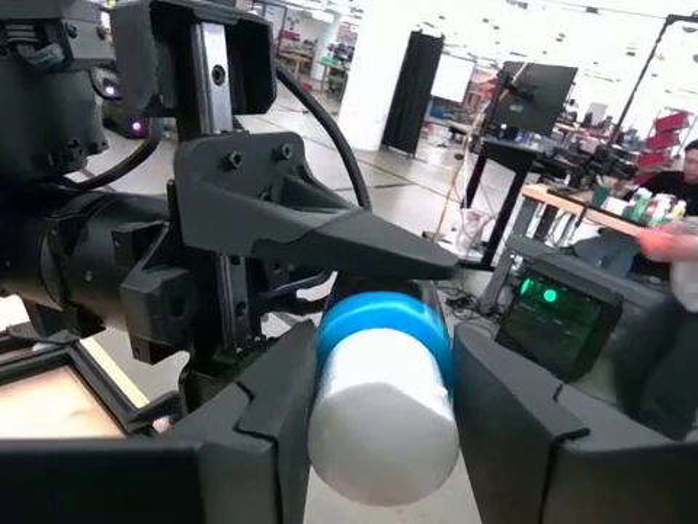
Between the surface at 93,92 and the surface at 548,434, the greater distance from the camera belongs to the surface at 93,92.
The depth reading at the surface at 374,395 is 0.08 m.
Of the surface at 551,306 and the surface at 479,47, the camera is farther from the surface at 479,47.
